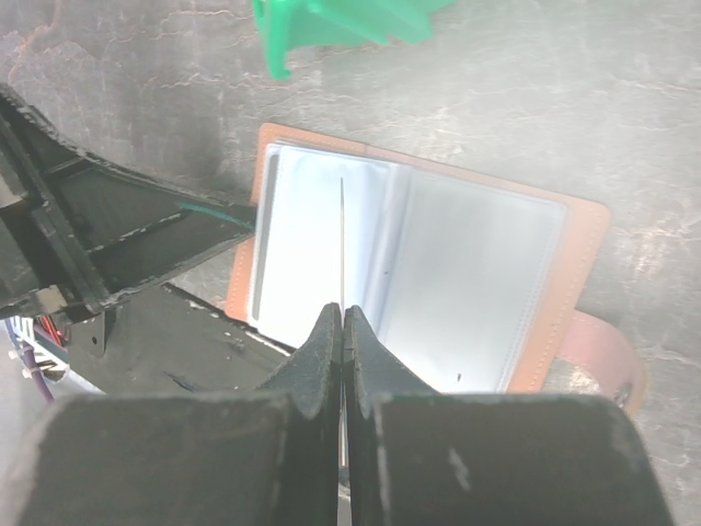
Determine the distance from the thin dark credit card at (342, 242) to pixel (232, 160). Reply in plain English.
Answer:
Roughly 8.0 centimetres in a straight line.
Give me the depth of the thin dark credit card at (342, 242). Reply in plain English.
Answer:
Approximately 20.4 centimetres.
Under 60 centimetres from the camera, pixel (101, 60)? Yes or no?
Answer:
Yes
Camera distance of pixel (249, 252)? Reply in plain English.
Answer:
24.0 centimetres.
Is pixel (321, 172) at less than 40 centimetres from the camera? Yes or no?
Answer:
Yes
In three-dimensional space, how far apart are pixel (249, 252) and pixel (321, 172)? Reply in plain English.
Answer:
The distance is about 6.7 centimetres.
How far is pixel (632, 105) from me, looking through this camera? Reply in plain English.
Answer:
Pixel (632, 105) sits about 14.5 centimetres away.
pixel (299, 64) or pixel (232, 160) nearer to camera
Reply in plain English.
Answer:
Pixel (299, 64), I think.
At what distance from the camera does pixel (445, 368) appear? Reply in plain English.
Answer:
It's about 20.0 centimetres away.
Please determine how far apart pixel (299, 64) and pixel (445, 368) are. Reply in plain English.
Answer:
I get 15.8 centimetres.
